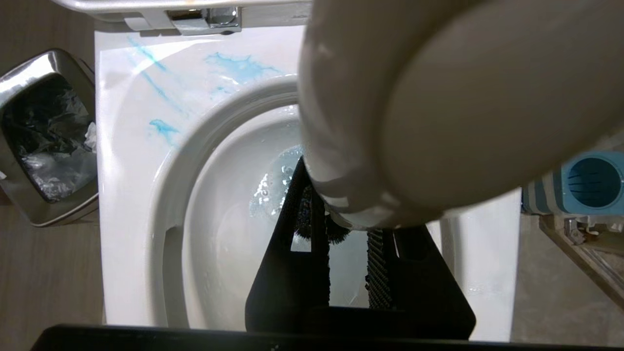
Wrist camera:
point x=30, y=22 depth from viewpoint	21in
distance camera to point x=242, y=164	15in
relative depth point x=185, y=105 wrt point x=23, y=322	-10in
